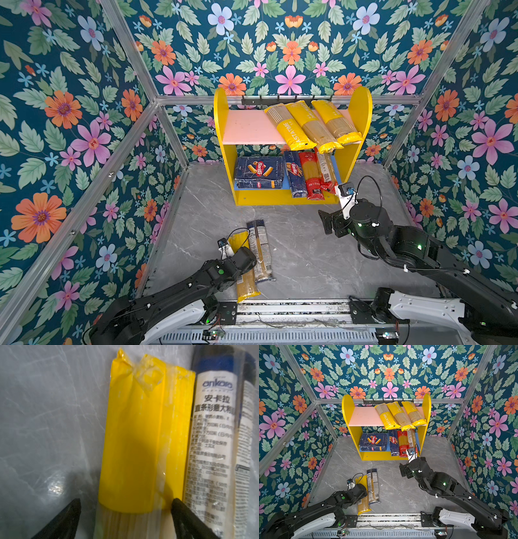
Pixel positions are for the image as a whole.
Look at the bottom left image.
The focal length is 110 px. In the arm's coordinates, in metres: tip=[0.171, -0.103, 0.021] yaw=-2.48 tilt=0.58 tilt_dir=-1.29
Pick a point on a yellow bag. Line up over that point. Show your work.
Yellow bag: at (137, 445)
Spot straight below the gripper: (126, 505)
Offset right in the image ≈ 0.006 m
Offset up in the image ≈ 0.048 m
Image right, in the arm's axes = (cos(yaw), sin(yaw)) = (cos(-2.48), sin(-2.48)) = (-0.789, -0.614)
Image up, in the arm's axes = (-sin(yaw), cos(yaw)) = (0.614, -0.789)
Move = offset right × image right + offset up × image up = 0.006 × (-0.789, -0.614) + 0.048 × (0.614, -0.789) = (0.025, -0.042) m
New position = tip + move = (0.171, -0.103) + (0.025, -0.042) = (0.196, -0.145) m
Length of the move = √(0.025² + (-0.042)²) = 0.049 m
Lined up already (within 0.02 m)? 0.049 ≥ 0.02, so no
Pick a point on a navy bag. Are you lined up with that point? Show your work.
Navy bag: at (213, 429)
Spot straight below the gripper: (126, 505)
Offset right in the image ≈ 0.085 m
Offset up in the image ≈ 0.065 m
Image right, in the arm's axes = (cos(yaw), sin(yaw)) = (cos(-2.48), sin(-2.48)) = (-0.789, -0.614)
Image up, in the arm's axes = (-sin(yaw), cos(yaw)) = (0.614, -0.789)
Move = offset right × image right + offset up × image up = 0.085 × (-0.789, -0.614) + 0.065 × (0.614, -0.789) = (-0.027, -0.103) m
New position = tip + move = (0.171, -0.103) + (-0.027, -0.103) = (0.144, -0.206) m
Length of the move = √((-0.027)² + (-0.103)²) = 0.106 m
Lined up (within 0.02 m)? 0.106 ≥ 0.02, so no
